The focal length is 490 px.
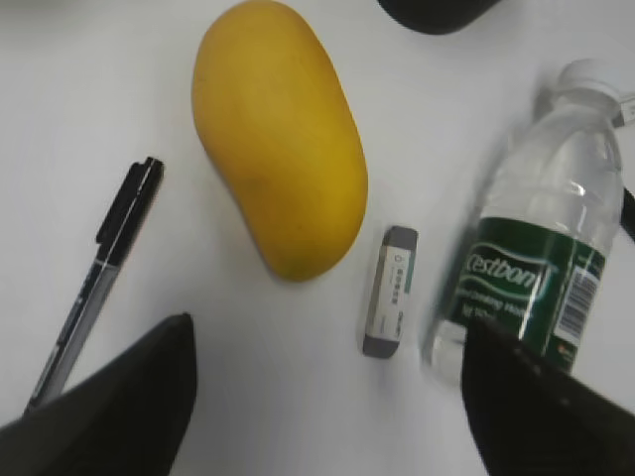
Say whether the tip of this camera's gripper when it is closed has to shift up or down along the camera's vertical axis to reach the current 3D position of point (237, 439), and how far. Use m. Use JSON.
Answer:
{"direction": "down", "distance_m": 0.070}

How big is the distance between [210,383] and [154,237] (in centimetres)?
7.2

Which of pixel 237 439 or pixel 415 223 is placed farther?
pixel 415 223

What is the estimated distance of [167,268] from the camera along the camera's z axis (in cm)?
22.4

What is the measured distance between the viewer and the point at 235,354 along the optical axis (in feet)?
0.754

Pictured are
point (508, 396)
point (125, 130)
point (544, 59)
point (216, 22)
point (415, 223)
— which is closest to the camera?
point (508, 396)

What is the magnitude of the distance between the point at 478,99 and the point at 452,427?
176 mm

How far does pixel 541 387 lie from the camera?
0.279 feet

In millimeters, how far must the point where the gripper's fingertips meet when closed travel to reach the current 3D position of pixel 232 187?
107

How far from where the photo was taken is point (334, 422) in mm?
241

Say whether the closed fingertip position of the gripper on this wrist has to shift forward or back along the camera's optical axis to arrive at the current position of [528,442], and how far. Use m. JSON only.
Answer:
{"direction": "back", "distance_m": 0.034}

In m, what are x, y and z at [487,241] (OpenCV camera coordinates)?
(0.078, 0.010, 0.225)

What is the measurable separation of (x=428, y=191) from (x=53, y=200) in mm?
179

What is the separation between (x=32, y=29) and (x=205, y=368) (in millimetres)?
168

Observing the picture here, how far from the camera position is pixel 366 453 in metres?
0.244

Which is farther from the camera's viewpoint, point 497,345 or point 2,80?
point 2,80

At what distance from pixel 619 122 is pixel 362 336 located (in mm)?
193

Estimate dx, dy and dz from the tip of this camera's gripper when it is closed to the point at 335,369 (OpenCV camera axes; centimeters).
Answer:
(0.7, 4.2, 12.1)

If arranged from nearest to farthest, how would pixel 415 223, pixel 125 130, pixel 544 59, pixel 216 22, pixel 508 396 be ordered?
pixel 508 396 < pixel 216 22 < pixel 125 130 < pixel 415 223 < pixel 544 59

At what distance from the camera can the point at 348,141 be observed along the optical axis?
20.0cm

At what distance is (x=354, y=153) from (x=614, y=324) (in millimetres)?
199

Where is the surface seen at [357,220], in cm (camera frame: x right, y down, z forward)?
(1.7, 0.0, 20.3)

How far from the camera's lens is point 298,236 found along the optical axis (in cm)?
19.4

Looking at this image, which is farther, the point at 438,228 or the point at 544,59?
the point at 544,59

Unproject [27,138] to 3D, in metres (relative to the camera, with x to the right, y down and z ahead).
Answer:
(-0.125, -0.035, 0.211)

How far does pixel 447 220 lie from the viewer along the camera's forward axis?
0.261 m

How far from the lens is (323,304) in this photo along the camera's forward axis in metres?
0.242
